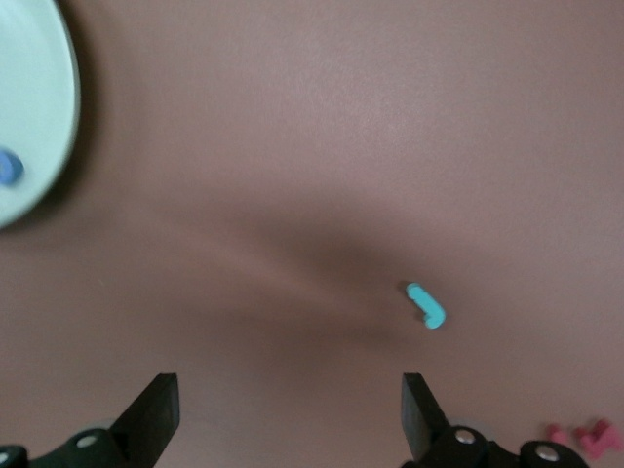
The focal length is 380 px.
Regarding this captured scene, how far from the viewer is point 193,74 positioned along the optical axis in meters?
0.235

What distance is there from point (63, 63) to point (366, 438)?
32.9cm

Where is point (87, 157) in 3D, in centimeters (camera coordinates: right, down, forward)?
(-15.2, -5.4, 25.1)

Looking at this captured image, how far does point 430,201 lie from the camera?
0.796 ft

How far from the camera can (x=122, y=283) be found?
0.270 metres

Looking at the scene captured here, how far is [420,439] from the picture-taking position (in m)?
0.122

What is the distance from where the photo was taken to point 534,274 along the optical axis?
0.816 ft

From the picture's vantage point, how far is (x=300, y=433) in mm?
288

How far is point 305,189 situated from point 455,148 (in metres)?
0.098

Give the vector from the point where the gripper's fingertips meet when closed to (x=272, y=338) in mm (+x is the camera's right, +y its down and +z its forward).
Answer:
(-20, 10, 108)

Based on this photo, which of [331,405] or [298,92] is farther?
[331,405]

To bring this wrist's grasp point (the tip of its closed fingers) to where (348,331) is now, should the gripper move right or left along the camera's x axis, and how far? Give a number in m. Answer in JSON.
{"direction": "right", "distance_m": 0.034}

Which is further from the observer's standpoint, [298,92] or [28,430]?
[28,430]

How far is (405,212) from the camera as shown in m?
0.245

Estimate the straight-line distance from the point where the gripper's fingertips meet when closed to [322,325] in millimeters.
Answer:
104

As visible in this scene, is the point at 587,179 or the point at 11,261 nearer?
the point at 587,179

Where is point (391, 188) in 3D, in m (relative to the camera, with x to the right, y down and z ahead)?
(0.049, -0.032, 0.243)

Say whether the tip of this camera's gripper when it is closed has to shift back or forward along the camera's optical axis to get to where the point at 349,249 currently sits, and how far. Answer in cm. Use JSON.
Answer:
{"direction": "forward", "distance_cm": 8.9}

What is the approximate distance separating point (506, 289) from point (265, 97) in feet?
0.660

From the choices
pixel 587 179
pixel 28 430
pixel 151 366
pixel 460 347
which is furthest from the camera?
pixel 28 430

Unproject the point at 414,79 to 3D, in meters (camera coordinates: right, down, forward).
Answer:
(0.060, -0.096, 0.227)

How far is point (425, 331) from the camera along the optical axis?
0.263 m

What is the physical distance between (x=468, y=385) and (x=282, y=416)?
139 mm

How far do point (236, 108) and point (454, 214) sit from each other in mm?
155

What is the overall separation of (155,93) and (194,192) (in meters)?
0.067

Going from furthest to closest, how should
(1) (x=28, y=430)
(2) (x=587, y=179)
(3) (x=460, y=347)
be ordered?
1. (1) (x=28, y=430)
2. (3) (x=460, y=347)
3. (2) (x=587, y=179)

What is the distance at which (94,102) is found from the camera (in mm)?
242
